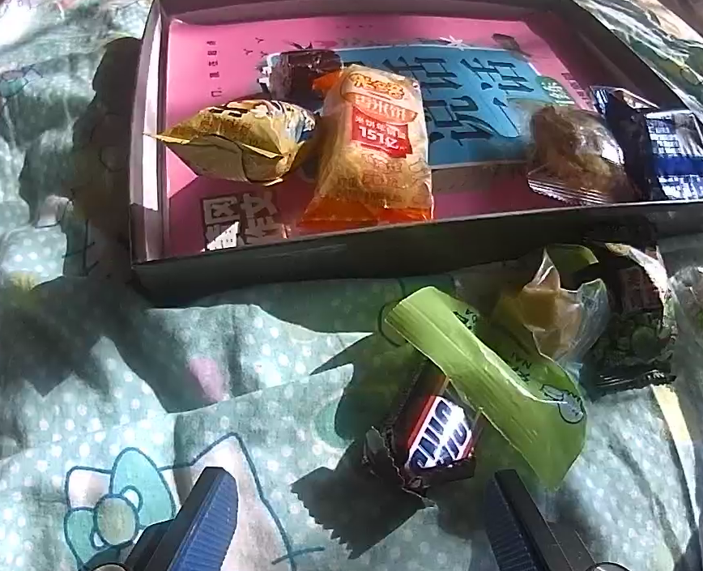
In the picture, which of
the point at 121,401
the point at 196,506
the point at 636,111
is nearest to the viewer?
the point at 196,506

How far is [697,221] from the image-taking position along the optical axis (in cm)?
20.7

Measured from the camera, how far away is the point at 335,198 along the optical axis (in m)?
0.174

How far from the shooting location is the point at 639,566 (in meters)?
0.137

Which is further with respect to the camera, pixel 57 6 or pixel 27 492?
pixel 57 6

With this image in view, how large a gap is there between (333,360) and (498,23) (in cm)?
29.5

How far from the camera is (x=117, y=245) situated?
0.174 meters

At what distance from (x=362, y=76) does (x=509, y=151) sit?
0.081 meters

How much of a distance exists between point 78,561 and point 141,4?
346mm

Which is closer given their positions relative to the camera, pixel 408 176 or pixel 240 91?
pixel 408 176

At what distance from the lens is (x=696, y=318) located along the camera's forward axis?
194 millimetres

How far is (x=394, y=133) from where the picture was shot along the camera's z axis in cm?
19.6

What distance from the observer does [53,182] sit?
206 mm

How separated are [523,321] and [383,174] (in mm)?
72

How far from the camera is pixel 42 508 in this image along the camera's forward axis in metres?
0.119

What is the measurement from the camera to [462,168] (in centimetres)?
22.4

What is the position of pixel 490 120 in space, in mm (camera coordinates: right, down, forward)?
(72, -89, 249)

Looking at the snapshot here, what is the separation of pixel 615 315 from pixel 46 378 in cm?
21.3

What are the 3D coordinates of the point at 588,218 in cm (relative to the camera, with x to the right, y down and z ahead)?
(9.1, -2.8, 17.9)

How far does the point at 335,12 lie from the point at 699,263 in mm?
271

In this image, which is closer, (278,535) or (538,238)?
(278,535)

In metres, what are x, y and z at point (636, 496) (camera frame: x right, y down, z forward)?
(0.106, 0.075, 0.152)

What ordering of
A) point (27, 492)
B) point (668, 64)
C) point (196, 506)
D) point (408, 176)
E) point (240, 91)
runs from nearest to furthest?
point (196, 506)
point (27, 492)
point (408, 176)
point (240, 91)
point (668, 64)
